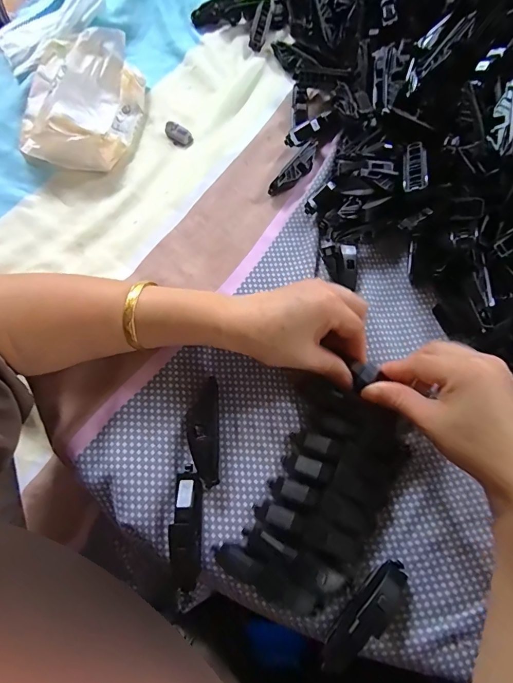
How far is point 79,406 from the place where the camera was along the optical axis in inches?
11.64

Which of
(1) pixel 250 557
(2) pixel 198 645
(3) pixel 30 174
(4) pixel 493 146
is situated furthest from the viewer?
(3) pixel 30 174

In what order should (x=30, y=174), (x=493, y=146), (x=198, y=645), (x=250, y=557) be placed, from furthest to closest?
(x=30, y=174)
(x=493, y=146)
(x=198, y=645)
(x=250, y=557)

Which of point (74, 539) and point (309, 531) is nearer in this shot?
point (309, 531)

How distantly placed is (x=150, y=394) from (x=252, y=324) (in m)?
0.103

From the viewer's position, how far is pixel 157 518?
0.270 metres

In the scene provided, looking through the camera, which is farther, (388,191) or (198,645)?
(388,191)

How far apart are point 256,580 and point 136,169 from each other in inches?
15.37

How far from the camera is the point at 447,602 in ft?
0.844

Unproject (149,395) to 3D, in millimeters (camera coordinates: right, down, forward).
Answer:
(-85, 43, 296)

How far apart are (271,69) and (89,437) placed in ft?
1.507

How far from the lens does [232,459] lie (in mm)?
288

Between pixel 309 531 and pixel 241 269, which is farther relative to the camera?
pixel 241 269

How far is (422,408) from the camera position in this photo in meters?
0.255

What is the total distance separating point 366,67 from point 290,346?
366 mm

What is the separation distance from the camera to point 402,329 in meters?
0.333

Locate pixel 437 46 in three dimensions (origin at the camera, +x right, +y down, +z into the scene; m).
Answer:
(0.184, -0.302, 0.381)

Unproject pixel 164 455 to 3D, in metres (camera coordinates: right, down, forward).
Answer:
(-0.069, 0.086, 0.282)

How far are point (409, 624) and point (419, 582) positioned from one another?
0.027 m

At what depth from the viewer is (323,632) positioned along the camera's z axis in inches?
9.90

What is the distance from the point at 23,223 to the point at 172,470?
28.1 cm

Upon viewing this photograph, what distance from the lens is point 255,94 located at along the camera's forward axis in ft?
1.417

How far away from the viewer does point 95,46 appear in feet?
1.277
